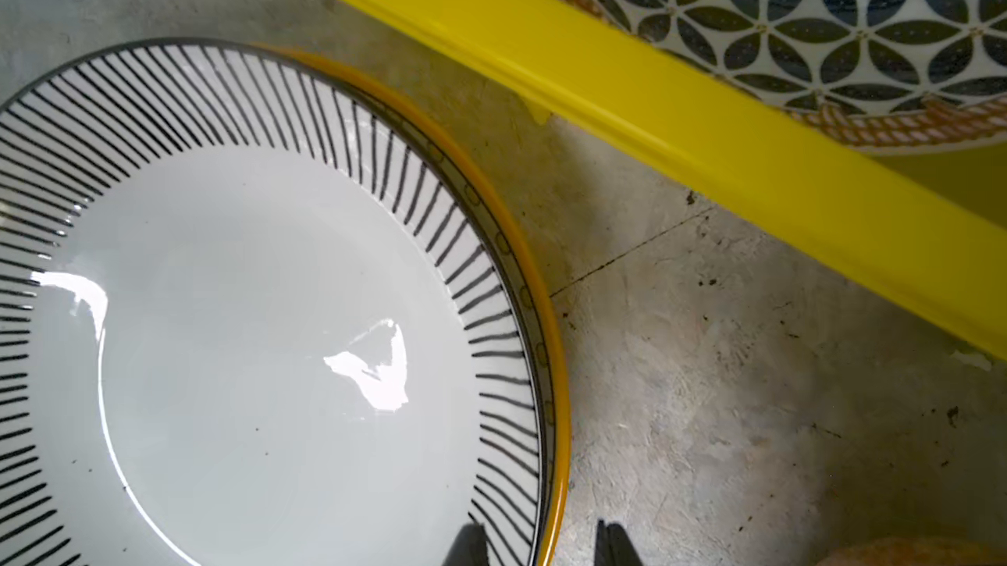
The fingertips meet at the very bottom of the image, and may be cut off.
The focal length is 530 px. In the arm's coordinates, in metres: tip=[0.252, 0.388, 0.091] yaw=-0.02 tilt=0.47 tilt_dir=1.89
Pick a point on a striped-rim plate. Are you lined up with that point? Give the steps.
Striped-rim plate: pixel (223, 375)
Going straight down, the gripper lands at: (559, 462)
Error right in the image: about -0.118 m
Error up in the image: about 0.010 m
Image right, in the arm's axes = (cos(yaw), sin(yaw)) = (cos(-0.02), sin(-0.02)) = (1.000, -0.020)
Image up, in the arm's axes = (-sin(yaw), cos(yaw)) = (0.020, 1.000)
Move = error right * image right + error up * image up = -0.118 * (1.000, -0.020) + 0.010 * (0.020, 1.000) = (-0.118, 0.012) m
Target = tip + move = (0.252, 0.388) + (-0.118, 0.012) = (0.134, 0.400) m
Distance to move = sqrt((-0.118)^2 + 0.012^2) = 0.119 m
Lined up (within 0.02 m)? 0.119 >= 0.02, so no
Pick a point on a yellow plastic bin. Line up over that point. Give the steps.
Yellow plastic bin: pixel (741, 173)
Going straight down, the gripper lands at: (559, 462)
Error right in the image: about 0.032 m
Error up in the image: about 0.062 m
Image right, in the arm's axes = (cos(yaw), sin(yaw)) = (cos(-0.02), sin(-0.02)) = (1.000, -0.020)
Image up, in the arm's axes = (-sin(yaw), cos(yaw)) = (0.020, 1.000)
Move = error right * image right + error up * image up = 0.032 * (1.000, -0.020) + 0.062 * (0.020, 1.000) = (0.033, 0.061) m
Target = tip + move = (0.252, 0.388) + (0.033, 0.061) = (0.285, 0.449) m
Distance to move = sqrt(0.033^2 + 0.061^2) = 0.069 m
Lined up before the move (within 0.02 m)? 0.069 >= 0.02, so no
